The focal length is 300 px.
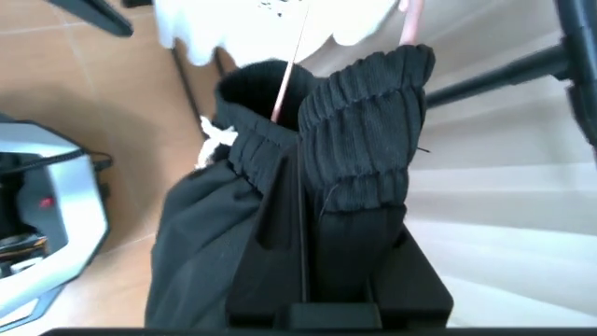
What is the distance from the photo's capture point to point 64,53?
1.016 meters

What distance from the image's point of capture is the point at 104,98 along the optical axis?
3.504 ft

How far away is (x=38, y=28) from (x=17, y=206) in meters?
0.612

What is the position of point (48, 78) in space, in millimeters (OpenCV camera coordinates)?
(-828, -303, 989)

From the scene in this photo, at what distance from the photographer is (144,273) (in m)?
1.119

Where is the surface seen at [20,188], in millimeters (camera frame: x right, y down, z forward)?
(-731, 48, 786)

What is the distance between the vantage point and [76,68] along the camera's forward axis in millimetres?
1030

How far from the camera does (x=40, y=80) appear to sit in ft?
3.205

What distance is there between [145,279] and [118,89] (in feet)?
2.333

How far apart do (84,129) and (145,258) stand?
1.669ft

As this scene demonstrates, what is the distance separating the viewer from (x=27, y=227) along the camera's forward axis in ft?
2.625

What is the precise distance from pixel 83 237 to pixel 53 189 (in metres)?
0.155

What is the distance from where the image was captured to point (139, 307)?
3.647 ft

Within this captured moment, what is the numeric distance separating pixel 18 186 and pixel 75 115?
1.087 feet

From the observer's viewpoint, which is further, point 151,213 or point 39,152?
point 151,213

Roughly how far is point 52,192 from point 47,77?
1.440ft

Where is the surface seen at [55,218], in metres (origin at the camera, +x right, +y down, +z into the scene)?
(-0.667, 0.134, 0.820)

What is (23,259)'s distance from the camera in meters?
0.826

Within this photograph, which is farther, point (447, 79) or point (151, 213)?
point (151, 213)

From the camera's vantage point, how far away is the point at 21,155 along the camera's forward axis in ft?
2.551
